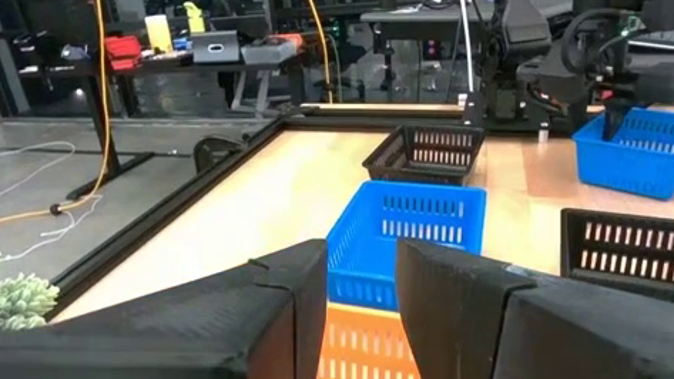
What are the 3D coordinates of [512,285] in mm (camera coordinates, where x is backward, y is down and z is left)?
(-65, 13, -24)

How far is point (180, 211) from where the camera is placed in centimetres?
59.7

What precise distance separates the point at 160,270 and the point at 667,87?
1.928ft

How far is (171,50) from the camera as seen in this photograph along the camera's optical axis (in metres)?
2.24

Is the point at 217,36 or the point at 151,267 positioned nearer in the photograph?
the point at 151,267

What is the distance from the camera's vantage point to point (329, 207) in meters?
0.60

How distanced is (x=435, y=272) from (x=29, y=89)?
184.32 inches

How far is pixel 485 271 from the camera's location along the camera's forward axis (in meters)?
0.07

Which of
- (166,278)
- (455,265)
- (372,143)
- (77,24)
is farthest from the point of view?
(77,24)

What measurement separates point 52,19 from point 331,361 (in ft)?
7.48

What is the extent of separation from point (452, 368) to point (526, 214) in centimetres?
50.5

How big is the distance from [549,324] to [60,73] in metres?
2.55

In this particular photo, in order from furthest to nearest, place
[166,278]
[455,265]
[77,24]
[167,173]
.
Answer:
1. [167,173]
2. [77,24]
3. [166,278]
4. [455,265]

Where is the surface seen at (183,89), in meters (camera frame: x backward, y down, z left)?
(-3.656, -0.812, 1.246)

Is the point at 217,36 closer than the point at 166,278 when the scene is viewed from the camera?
No

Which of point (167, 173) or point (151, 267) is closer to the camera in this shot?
point (151, 267)

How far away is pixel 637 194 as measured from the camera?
1.882ft

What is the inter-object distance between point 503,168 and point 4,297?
60.3 cm

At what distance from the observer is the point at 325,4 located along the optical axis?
8.776 ft

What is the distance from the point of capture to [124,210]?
7.856 ft

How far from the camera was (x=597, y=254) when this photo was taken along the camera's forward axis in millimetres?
418

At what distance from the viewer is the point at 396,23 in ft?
3.75

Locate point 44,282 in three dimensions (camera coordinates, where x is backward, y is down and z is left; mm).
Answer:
(-253, 53, 165)
